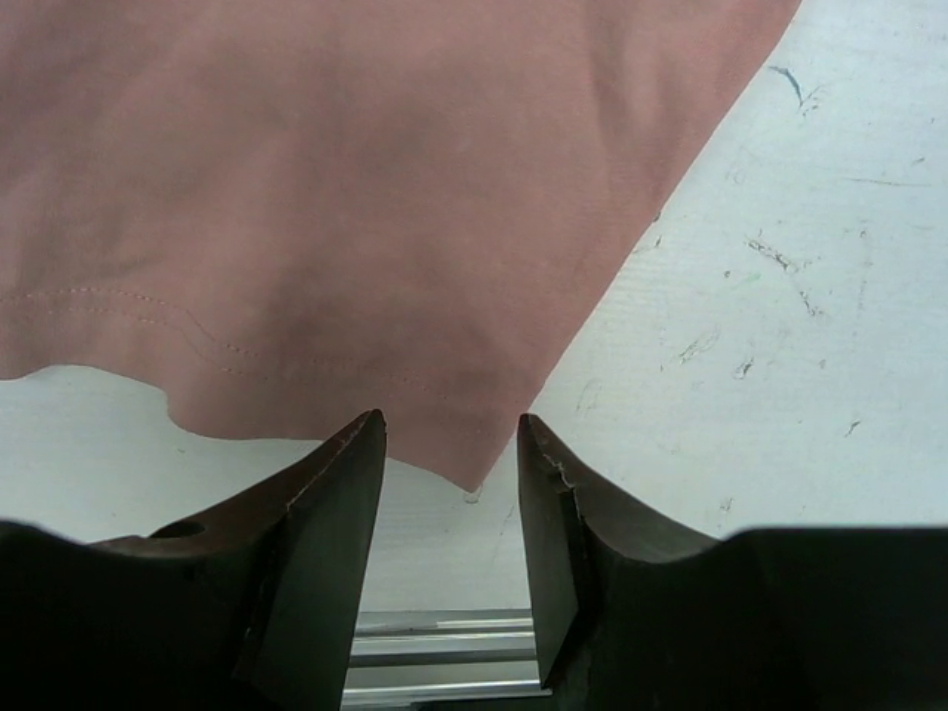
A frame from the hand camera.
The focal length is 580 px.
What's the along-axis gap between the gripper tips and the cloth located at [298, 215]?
1.7 inches.
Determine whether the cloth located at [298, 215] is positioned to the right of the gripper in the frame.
No.
